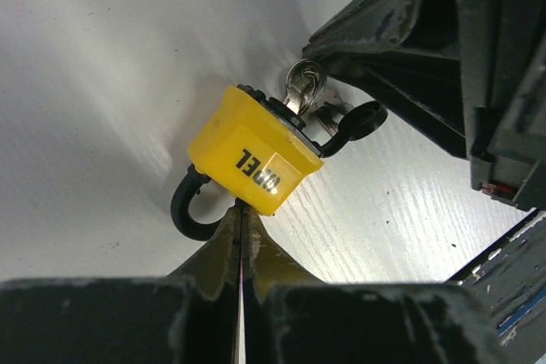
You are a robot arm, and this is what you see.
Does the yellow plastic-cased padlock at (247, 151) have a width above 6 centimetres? no
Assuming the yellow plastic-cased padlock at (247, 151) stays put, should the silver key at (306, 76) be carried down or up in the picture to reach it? down
